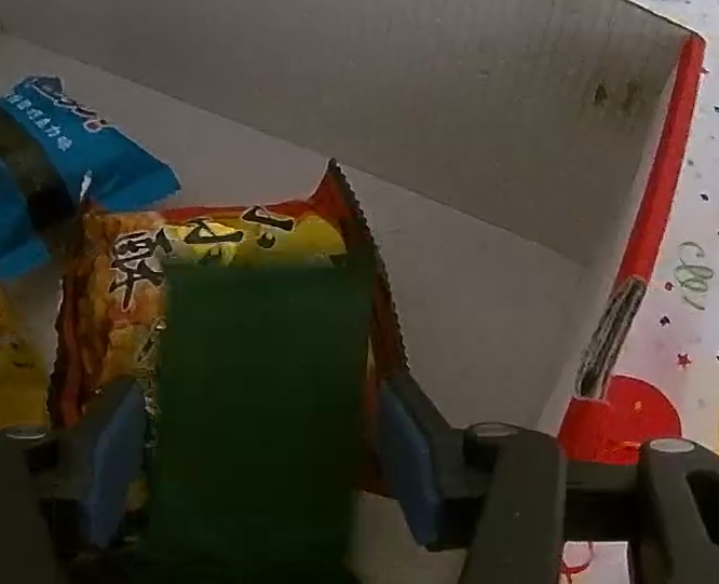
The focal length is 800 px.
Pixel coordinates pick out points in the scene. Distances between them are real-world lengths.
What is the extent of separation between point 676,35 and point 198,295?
139 mm

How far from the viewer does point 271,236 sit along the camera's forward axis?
20.8 centimetres

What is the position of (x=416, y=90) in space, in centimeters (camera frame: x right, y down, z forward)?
(1.8, -6.3, 24.9)

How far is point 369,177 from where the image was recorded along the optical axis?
286 millimetres

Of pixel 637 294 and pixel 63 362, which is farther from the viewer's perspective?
pixel 63 362

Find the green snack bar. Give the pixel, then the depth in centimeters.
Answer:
(255, 432), 14.3 centimeters

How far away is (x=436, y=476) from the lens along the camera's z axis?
9.9cm

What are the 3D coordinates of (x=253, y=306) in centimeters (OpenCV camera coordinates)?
(-1.9, 0.3, 14.6)

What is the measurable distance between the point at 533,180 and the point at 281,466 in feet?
0.482

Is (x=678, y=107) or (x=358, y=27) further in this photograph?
(x=358, y=27)

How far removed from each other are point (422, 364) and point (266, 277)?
112 millimetres

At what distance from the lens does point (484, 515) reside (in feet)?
0.258

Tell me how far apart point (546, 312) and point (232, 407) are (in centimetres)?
14.7

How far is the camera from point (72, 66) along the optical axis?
1.014ft

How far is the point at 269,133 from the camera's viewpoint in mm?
292

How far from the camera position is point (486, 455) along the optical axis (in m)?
0.098

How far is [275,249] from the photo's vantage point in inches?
8.12

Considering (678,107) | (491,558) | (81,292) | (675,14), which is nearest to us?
(491,558)
